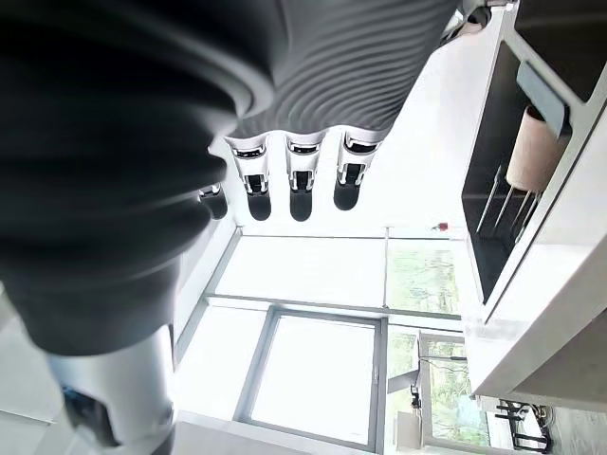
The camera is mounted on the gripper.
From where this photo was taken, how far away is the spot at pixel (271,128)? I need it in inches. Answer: Approx. 4.0 inches
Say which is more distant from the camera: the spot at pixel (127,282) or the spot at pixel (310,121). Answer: The spot at pixel (310,121)
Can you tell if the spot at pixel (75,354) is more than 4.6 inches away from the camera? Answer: No
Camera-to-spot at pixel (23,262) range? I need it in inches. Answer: Approx. 2.2 inches
